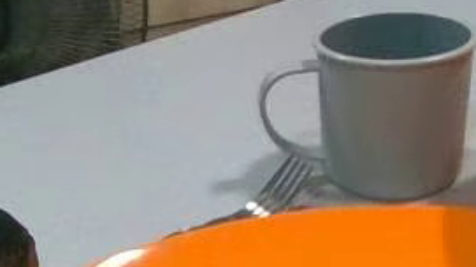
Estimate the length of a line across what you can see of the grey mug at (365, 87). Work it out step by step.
Real span ≈ 9.8 cm
Edges: (351, 189), (376, 15)
Apparent span = √((376 − 351)² + (189 − 15)²) = 176 px
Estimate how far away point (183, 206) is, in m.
0.387
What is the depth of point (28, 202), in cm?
41.4
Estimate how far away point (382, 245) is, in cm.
31.6
